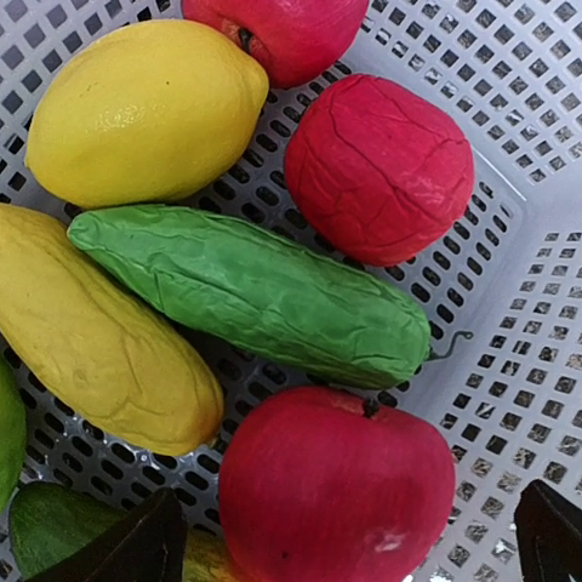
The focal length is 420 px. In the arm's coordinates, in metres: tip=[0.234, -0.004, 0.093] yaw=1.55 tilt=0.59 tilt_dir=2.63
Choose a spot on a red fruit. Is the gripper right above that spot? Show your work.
Red fruit: pixel (337, 494)
Where the gripper would land: (349, 510)
Offset right in the image ≈ -0.002 m
Offset up in the image ≈ 0.004 m
Image right, in the arm's axes = (cos(yaw), sin(yaw)) = (cos(1.55), sin(1.55)) = (0.021, 1.000)
Image up, in the arm's axes = (-sin(yaw), cos(yaw)) = (-1.000, 0.021)
Move = offset right · image right + offset up · image up = -0.002 · (0.021, 1.000) + 0.004 · (-1.000, 0.021) = (-0.004, -0.002) m
Goal = tip + move = (0.234, -0.004) + (-0.004, -0.002) = (0.230, -0.006) m
Distance to move = √((-0.004)² + (-0.002)²) = 0.004 m
Lined up (within 0.02 m)? 0.004 < 0.02, so yes
